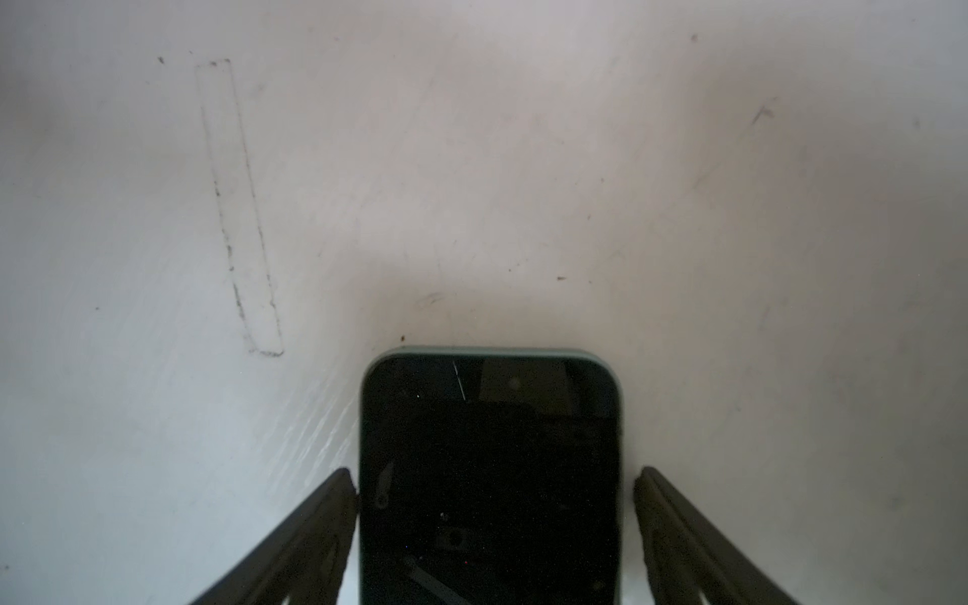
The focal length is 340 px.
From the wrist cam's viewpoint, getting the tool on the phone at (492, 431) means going up.
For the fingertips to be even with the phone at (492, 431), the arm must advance 0.7 cm.
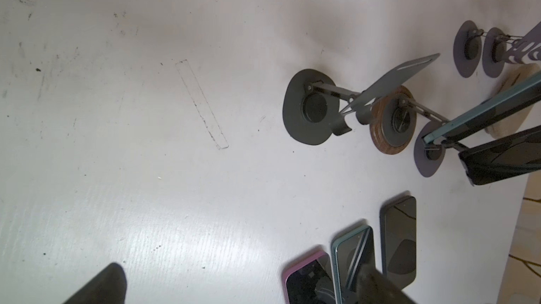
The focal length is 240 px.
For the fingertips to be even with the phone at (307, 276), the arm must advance 13.2 cm.
